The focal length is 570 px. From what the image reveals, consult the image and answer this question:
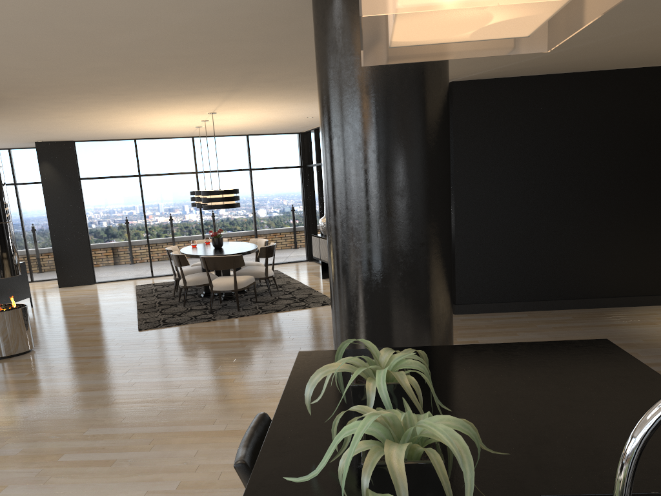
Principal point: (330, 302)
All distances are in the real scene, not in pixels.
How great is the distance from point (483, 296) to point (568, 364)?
5.21 meters

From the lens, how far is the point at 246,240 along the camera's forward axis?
1210 cm

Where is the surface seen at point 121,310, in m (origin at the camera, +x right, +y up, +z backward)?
(-3.15, -0.12, -8.58)

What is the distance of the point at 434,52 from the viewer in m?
1.67

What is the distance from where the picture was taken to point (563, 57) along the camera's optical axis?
18.1 ft

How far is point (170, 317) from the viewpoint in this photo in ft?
25.6

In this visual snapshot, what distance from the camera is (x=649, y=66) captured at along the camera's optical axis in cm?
632

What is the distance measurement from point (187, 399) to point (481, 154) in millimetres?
4327

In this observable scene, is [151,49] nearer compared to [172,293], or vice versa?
[151,49]

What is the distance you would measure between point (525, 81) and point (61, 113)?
5631 mm

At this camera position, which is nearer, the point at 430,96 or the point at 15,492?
the point at 430,96

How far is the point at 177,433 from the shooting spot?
4.13 metres

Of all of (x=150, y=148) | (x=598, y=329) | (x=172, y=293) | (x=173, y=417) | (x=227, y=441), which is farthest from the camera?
(x=150, y=148)

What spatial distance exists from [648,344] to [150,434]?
15.0ft

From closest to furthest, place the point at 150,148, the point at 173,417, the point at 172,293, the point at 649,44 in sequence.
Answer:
the point at 173,417, the point at 649,44, the point at 172,293, the point at 150,148

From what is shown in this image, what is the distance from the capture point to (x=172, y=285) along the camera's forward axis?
10454 millimetres

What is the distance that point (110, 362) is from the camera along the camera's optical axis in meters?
5.95

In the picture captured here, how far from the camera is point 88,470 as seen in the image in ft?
12.0

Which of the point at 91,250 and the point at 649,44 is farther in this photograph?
the point at 91,250

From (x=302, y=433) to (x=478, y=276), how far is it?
19.0 feet

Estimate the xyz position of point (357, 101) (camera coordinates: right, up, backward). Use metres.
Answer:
(0.14, 1.03, -2.92)

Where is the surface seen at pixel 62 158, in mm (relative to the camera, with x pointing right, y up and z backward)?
(-5011, 2690, -10646)

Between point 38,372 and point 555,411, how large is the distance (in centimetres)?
553
